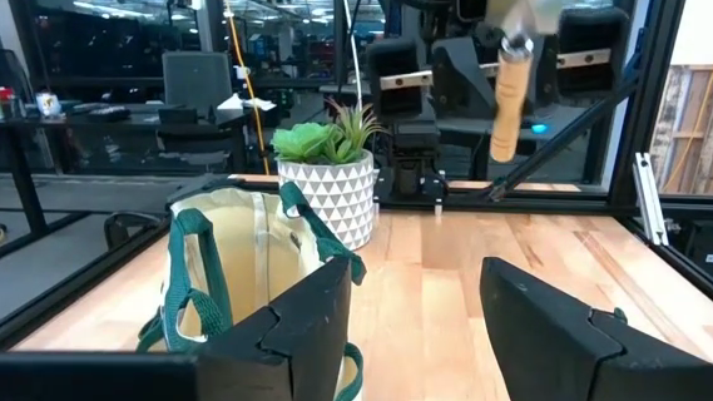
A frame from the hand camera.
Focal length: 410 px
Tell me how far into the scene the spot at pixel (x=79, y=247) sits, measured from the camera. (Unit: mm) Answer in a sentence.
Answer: Relative to the camera, the spot at pixel (x=79, y=247) sits at a depth of 2394 mm.
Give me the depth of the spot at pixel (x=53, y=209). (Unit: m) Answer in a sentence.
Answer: From the lens, the spot at pixel (x=53, y=209) is about 2.972 m away.
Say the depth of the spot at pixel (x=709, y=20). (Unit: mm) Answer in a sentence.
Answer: The depth of the spot at pixel (x=709, y=20) is 2851 mm.
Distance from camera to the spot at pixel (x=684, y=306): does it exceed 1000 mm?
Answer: No
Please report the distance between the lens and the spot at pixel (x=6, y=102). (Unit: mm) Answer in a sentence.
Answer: The distance from the camera to the spot at pixel (x=6, y=102) is 2142 mm.
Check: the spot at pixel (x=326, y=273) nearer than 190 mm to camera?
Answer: Yes
